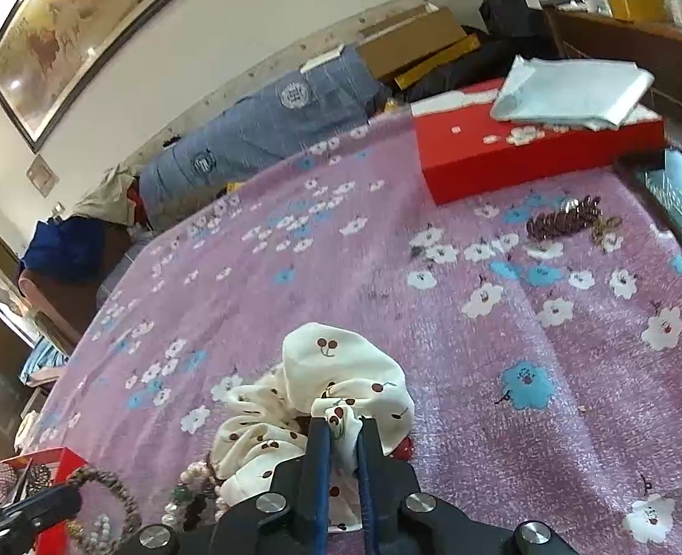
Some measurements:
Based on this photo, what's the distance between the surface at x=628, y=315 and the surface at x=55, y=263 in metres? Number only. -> 2.0
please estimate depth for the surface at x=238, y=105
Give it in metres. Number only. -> 1.6
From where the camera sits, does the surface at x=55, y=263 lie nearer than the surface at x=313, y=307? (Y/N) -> N
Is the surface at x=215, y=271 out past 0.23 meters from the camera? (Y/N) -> Y
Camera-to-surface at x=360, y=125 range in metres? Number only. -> 1.4
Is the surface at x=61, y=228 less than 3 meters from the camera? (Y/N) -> Y
